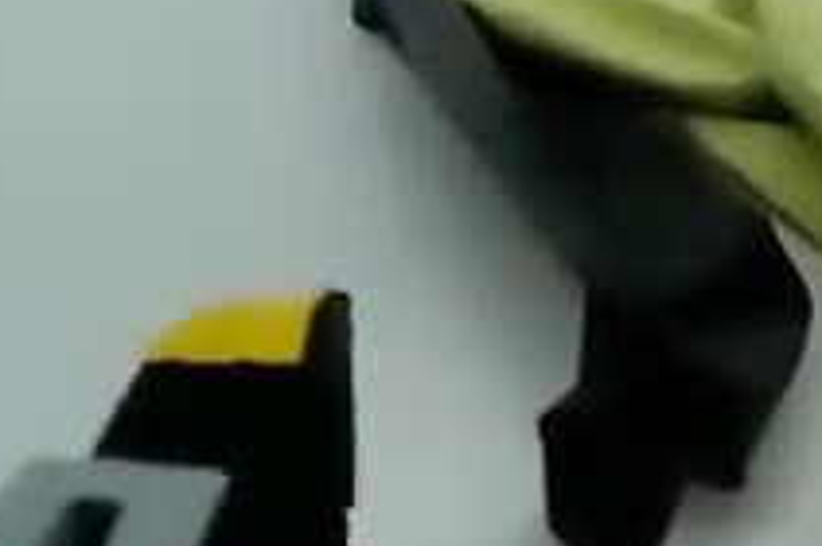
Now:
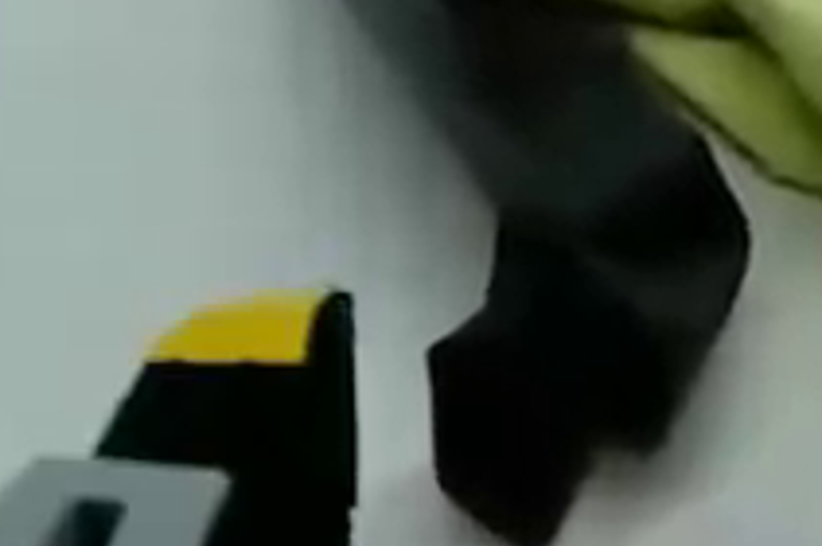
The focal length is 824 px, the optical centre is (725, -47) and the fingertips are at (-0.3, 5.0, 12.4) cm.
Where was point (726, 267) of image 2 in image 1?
[789, 333]
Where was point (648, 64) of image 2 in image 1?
[708, 150]
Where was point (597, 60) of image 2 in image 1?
[663, 147]
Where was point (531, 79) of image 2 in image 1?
[606, 168]
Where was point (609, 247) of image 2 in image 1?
[685, 319]
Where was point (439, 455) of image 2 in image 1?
[550, 507]
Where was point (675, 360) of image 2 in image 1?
[748, 418]
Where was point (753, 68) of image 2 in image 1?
[802, 151]
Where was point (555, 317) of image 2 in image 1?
[643, 388]
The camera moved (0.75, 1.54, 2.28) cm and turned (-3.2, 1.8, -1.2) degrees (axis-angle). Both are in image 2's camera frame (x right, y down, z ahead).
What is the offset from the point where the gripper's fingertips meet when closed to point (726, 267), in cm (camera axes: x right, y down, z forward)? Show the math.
In image 1: (789, 333)
Lens distortion: too large to triangulate
Estimated depth ≈ 16.5 cm
Right of the camera ≈ 0.0 cm
Down from the camera ≈ 6.6 cm
Offset = (right, down, depth) - fingertips = (0.0, 6.6, 16.5) - (-0.3, 5.0, 12.4) = (0.3, 1.6, 4.1) cm
Between the fingers? no
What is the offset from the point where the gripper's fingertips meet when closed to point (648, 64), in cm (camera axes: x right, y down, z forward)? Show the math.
In image 1: (708, 150)
Lens distortion: small
Without the rotation = (708, 150) rotated by (3.2, -1.8, 1.2) degrees = (679, 101)
Parallax in y = 101 - 64 = 37 px
Pixels from centre = 101 - (-47) = 148 px
Depth = (focal length * move down - pixels from centre * move ahead) / parallax = (824 * 1.54 - 148 * 2.28) / 37 = (1268.96 - 337.44) / 37 = 931.52 / 37 = 25.2 cm
Right of the camera = (x - centre x) * depth / focal length = (648 - 725) * 25.2 / 824 = -2.4 cm
Down from the camera = (y - centre y) * depth / focal length = (64 - (-47)) * 25.2 / 824 = 3.4 cm
Offset = (right, down, depth) - fingertips = (-2.4, 3.4, 25.2) - (-0.3, 5.0, 12.4) = (-2.1, -1.6, 12.8) cm
Between the fingers? no
